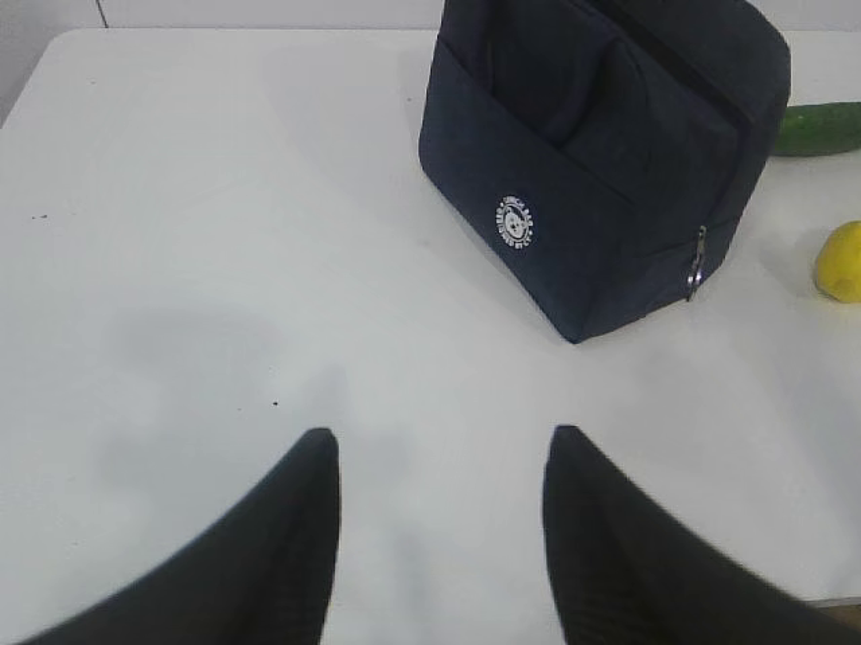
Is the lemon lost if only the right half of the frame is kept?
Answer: no
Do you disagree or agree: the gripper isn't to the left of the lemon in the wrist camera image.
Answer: disagree
